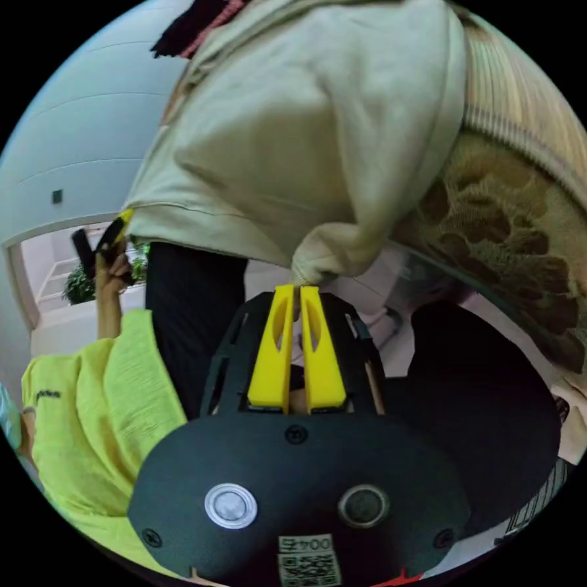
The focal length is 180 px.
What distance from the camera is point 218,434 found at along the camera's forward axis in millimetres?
43

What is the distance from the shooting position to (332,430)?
4.4cm

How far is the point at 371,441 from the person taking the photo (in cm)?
4.0

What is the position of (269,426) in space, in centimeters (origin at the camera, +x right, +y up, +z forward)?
(-0.8, -3.9, 4.6)

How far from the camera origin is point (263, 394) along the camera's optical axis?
0.200ft

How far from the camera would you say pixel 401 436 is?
0.130ft

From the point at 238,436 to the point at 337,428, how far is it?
3.0 cm

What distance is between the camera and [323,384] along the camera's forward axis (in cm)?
6.4

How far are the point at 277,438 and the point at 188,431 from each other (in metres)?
0.029

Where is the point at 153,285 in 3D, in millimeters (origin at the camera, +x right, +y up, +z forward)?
(-245, 15, 268)

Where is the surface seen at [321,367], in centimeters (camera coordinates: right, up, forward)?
(1.1, -3.0, 7.0)

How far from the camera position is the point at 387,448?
0.123 feet

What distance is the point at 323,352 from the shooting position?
76 millimetres

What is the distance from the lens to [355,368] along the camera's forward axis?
0.068 metres
